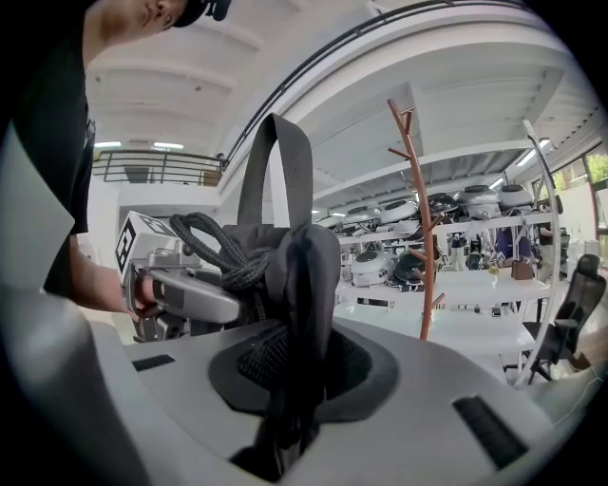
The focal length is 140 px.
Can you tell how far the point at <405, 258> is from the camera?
Roughly 1050 mm.
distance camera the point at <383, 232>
Roughly 932 mm.
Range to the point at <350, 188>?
Roughly 1150 mm.
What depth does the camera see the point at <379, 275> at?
Roughly 1103 mm.
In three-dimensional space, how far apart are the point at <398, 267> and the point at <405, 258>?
Roughly 90 mm.
